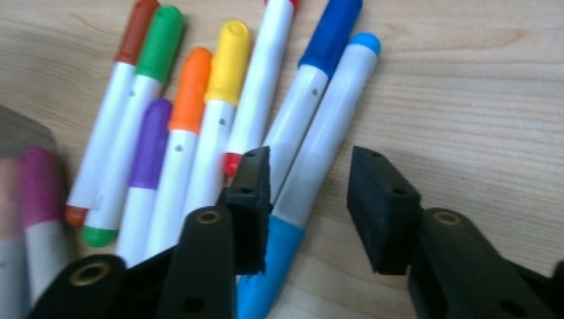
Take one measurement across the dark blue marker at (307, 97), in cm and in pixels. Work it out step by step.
Actual size ≈ 1.4 cm
Edges: (289, 89), (318, 102)
Size in the image = √((318 - 289)² + (102 - 89)²) = 32 px
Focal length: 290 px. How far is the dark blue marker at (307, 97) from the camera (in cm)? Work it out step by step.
Distance = focal length × actual size / size in the image = 290 × 1.4 / 32 = 12.7 cm
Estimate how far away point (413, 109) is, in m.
0.125
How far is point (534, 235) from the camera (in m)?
0.102
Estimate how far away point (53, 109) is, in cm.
18.8
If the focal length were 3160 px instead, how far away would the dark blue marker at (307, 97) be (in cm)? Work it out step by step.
Distance = focal length × actual size / size in the image = 3160 × 1.4 / 32 = 138.2 cm
